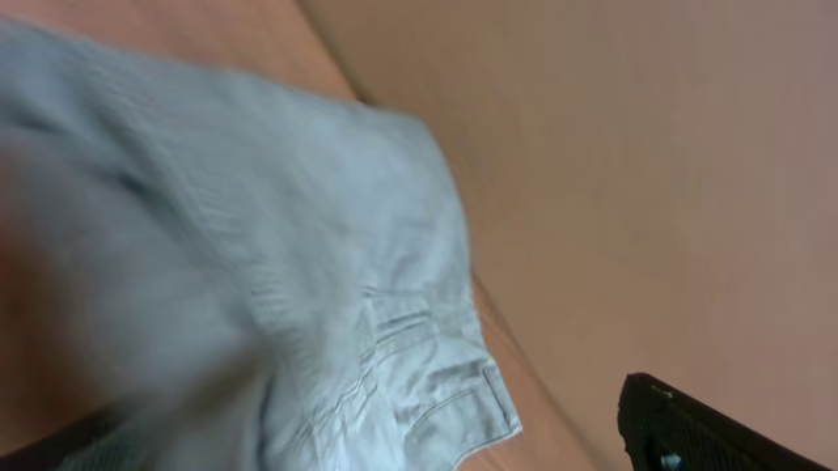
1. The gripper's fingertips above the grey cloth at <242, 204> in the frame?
No.
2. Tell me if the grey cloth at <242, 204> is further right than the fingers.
No.
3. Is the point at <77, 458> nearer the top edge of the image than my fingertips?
No.
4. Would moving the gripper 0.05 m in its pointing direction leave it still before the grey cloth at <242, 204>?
Yes.
